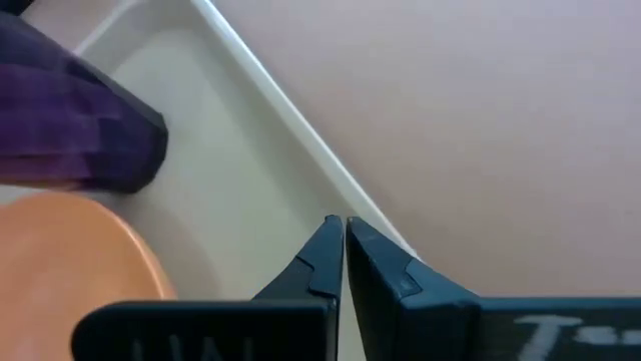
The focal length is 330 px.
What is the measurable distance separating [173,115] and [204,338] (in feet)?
0.772

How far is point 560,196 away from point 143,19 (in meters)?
0.324

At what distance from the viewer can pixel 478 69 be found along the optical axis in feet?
0.571

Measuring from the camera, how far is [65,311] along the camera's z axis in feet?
0.718

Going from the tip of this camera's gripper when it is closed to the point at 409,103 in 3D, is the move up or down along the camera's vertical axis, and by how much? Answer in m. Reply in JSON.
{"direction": "up", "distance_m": 0.062}

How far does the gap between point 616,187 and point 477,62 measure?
0.088m

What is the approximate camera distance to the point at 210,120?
227 millimetres

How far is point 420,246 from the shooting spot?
6.43 inches

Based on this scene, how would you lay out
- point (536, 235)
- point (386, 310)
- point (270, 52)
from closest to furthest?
point (386, 310)
point (536, 235)
point (270, 52)

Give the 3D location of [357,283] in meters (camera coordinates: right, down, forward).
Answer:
(0.010, 0.027, 0.086)

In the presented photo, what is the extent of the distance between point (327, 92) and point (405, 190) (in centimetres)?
7.9

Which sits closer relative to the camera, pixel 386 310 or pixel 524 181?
pixel 386 310

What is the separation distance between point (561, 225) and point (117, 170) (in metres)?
0.244

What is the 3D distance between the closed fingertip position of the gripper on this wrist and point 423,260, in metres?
0.070

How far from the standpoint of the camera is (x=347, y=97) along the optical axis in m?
0.199

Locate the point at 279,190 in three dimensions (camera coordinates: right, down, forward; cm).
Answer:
(-2.4, 0.6, 19.7)

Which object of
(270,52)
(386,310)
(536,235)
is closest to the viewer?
(386,310)

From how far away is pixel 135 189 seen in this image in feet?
0.748

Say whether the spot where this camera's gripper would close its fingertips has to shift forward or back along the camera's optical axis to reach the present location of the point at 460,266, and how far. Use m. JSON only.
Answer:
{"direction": "forward", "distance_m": 0.047}

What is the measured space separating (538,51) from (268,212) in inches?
6.71

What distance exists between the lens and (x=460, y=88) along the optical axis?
0.175 m

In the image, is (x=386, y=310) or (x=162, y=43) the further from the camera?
(x=162, y=43)

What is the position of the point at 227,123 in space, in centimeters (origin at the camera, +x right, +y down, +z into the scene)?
(-6.3, -3.9, 22.1)

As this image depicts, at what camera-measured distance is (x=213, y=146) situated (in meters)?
0.222

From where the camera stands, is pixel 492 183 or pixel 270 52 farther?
pixel 270 52

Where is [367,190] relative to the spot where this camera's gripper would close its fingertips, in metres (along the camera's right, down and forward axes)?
(0.015, -0.014, 0.069)

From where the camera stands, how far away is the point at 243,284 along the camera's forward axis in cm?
19.1
